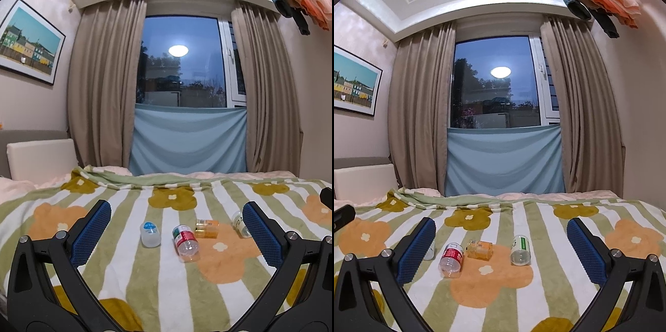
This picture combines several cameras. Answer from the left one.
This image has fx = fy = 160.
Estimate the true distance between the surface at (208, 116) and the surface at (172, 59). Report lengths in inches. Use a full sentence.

As the crow flies, the surface at (208, 116) to the surface at (172, 59) is 25.8 in.

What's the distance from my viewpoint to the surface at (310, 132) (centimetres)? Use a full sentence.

Seen from the camera, the surface at (310, 132) lies at a depth of 87.3 cm.

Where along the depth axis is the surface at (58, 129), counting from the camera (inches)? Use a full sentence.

The surface at (58, 129) lies at roughly 41.9 in from the camera.

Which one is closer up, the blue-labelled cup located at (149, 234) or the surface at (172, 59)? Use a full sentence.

When the blue-labelled cup located at (149, 234) and the surface at (172, 59) are compared by distance to the camera, the closer is the blue-labelled cup located at (149, 234).

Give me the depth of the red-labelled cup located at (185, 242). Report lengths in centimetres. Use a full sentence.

Looking through the camera, the red-labelled cup located at (185, 242) is about 41.0 cm away.

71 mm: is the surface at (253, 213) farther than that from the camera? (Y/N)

Y

